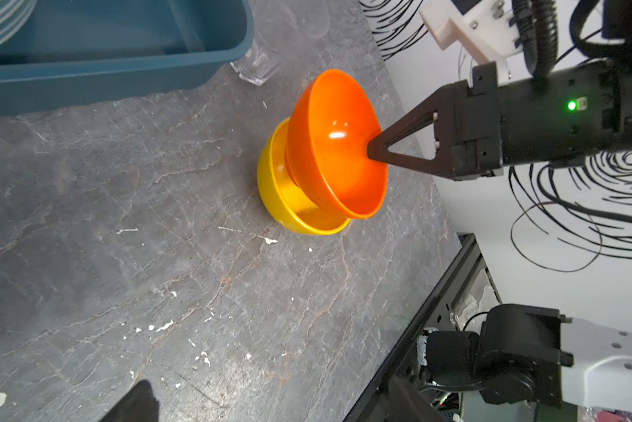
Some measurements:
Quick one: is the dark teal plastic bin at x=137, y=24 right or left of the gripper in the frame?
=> left
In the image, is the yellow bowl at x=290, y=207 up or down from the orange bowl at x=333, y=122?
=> down
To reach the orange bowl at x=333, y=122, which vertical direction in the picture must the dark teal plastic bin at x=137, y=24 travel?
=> down
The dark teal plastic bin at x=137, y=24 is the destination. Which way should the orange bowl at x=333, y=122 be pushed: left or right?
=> left
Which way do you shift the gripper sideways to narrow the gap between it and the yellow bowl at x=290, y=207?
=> right
